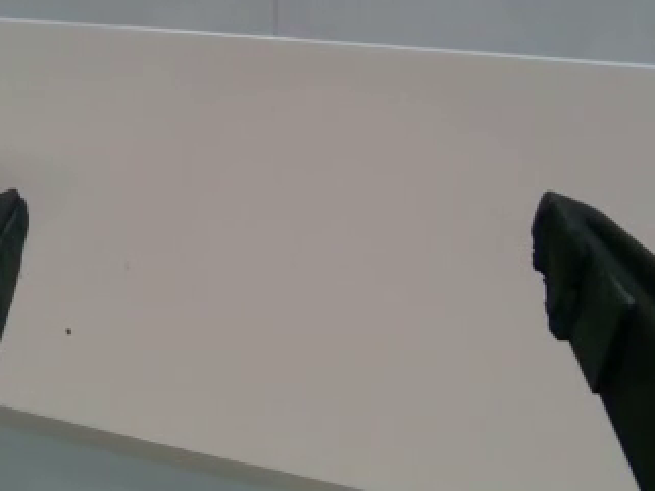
please estimate depth for the surface at [582, 216]
(in cm)
The surface at [582, 216] sits 11.8 cm from the camera.
What's the camera's distance to the surface at [629, 398]? (in cm)
The camera's distance to the surface at [629, 398] comes out to 10.1 cm.
Tell me the distance between the camera and the surface at [605, 296]. (in cm)
The camera sees the surface at [605, 296] at a depth of 10.5 cm.
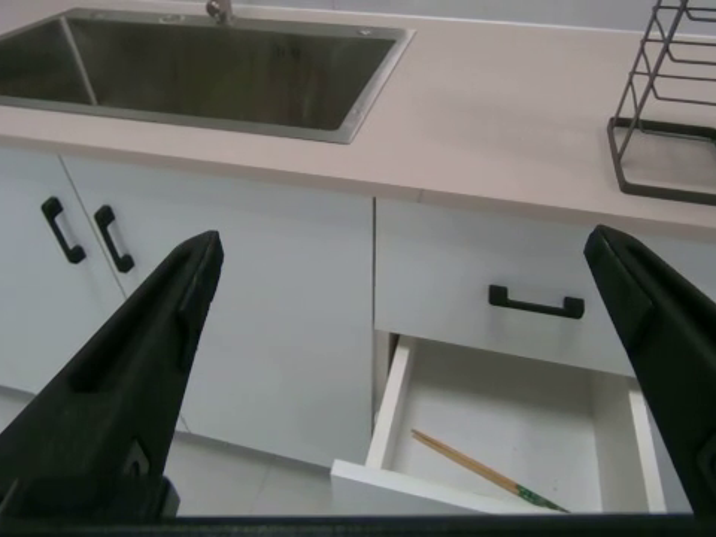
please estimate depth for the surface at [516, 421]
(in cm)
The surface at [516, 421] sits 73.0 cm from the camera.
What's the camera's distance to the open drawer located at [509, 446]? (in cm)
The camera's distance to the open drawer located at [509, 446] comes out to 70.2 cm.
Tell me the distance between the camera and the chopstick located at [478, 469]. (in cm)
The camera sees the chopstick located at [478, 469] at a depth of 67.1 cm.
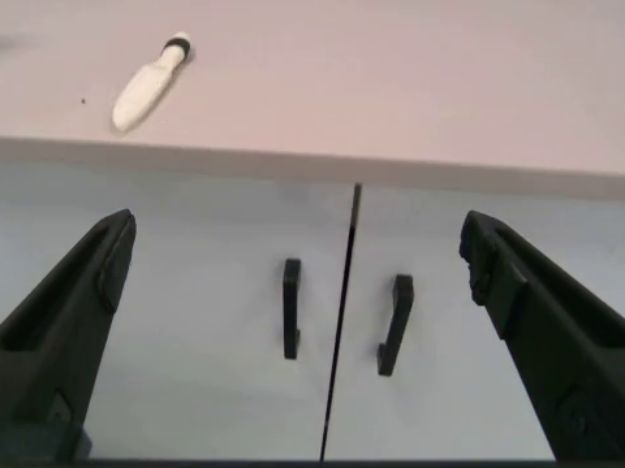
please estimate depth for the surface at [60, 350]
(in cm)
The surface at [60, 350] sits 7.1 cm from the camera.
What's the camera's distance to the surface at [302, 272]? (in cm)
The camera's distance to the surface at [302, 272] comes out to 29.3 cm.
Tell me the distance between the camera and the surface at [572, 408]. (in cm)
The camera sees the surface at [572, 408] at a depth of 8.1 cm.
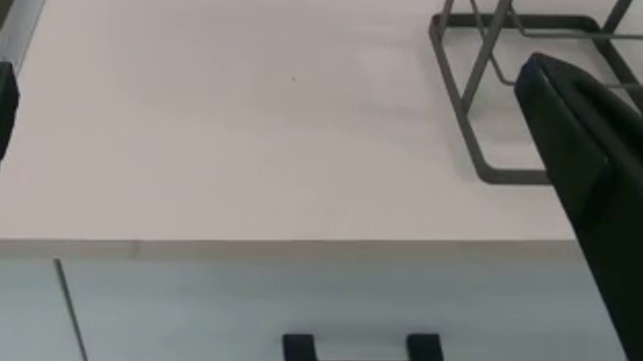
please estimate depth for the surface at [516, 214]
(in cm)
The surface at [516, 214] sits 38.4 cm from the camera.
What's the camera's distance to the surface at [420, 329]? (in cm)
The camera's distance to the surface at [420, 329] comes out to 45.8 cm.
Tell me the distance between the camera and the surface at [323, 158]. (in cm)
The camera sees the surface at [323, 158] at a depth of 39.7 cm.
